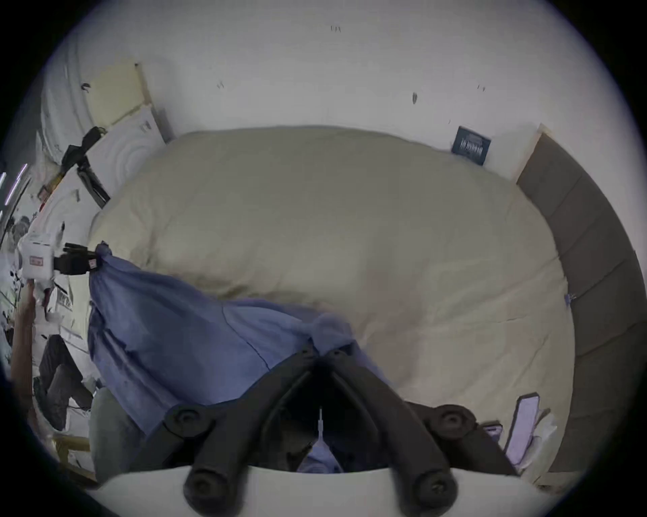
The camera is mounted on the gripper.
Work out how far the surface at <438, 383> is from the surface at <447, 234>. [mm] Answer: 293 millimeters
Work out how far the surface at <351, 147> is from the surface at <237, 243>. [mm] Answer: 497 millimeters
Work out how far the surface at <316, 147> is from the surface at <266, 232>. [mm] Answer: 404 millimeters
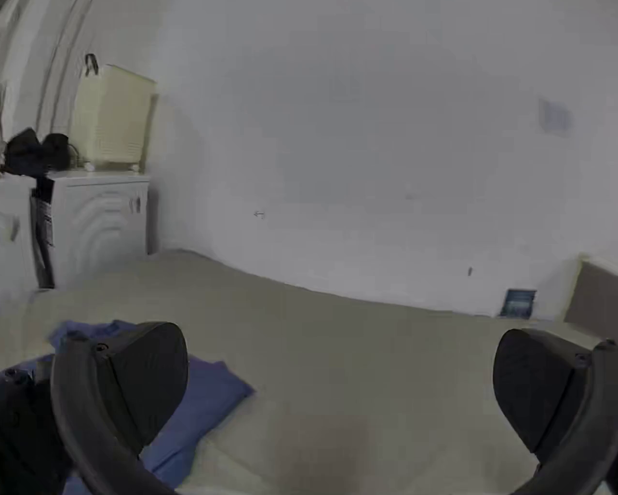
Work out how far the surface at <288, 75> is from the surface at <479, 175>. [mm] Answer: 969 millimeters
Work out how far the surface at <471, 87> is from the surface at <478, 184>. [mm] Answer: 438 millimeters
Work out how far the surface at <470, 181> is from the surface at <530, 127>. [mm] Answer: 409 millimeters
